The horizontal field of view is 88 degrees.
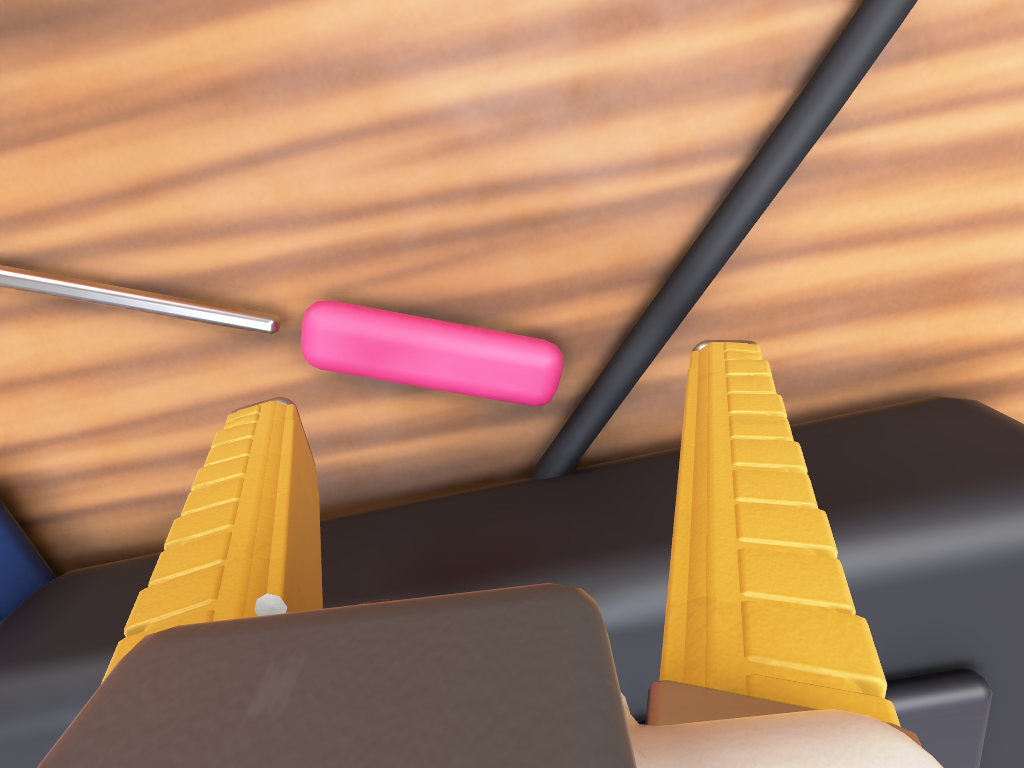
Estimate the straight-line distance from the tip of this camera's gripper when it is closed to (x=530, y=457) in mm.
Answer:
92

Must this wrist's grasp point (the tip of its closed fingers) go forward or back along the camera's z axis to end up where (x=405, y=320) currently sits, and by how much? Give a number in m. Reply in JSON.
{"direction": "forward", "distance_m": 0.045}

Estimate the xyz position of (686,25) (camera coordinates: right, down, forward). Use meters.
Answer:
(0.062, -0.128, 0.188)

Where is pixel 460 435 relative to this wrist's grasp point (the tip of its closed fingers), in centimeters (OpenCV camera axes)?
(-1.9, 1.6, 8.2)

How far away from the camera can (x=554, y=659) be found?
2.9 centimetres

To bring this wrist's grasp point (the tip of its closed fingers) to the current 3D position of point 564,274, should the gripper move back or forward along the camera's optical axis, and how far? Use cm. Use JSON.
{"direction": "forward", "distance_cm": 5.3}

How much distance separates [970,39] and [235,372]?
0.316 meters

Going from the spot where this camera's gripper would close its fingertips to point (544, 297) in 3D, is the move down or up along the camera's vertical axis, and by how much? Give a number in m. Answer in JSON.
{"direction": "up", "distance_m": 0.045}

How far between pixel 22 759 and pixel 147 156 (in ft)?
0.767

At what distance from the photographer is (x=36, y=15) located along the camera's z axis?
18.5 cm

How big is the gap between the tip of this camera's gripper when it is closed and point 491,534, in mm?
68

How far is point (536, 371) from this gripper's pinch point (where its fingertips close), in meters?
0.052

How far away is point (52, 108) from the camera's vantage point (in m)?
0.196

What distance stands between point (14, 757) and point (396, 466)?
0.176 meters

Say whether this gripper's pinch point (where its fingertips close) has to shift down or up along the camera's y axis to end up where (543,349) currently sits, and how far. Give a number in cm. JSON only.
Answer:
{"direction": "up", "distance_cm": 2.2}

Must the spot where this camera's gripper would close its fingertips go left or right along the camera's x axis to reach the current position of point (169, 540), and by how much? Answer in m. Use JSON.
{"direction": "left", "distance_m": 0.059}

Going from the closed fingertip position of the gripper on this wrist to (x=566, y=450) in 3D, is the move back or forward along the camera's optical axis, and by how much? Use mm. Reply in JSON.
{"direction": "forward", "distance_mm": 68}

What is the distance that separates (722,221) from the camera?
0.661 ft

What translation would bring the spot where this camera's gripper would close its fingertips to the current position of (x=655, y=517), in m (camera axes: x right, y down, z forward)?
(0.059, 0.042, 0.031)

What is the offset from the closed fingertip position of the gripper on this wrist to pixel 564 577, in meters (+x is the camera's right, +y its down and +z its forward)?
(0.024, 0.060, 0.016)
